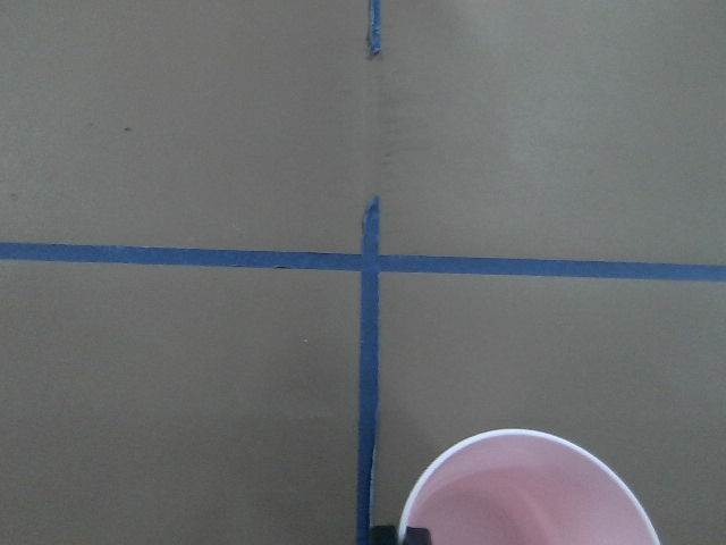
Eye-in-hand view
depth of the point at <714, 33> about 0.381 m
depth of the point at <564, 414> about 0.285 m
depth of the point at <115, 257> about 0.298 m
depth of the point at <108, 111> about 0.330 m
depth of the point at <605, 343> about 0.301 m
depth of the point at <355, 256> about 0.307 m
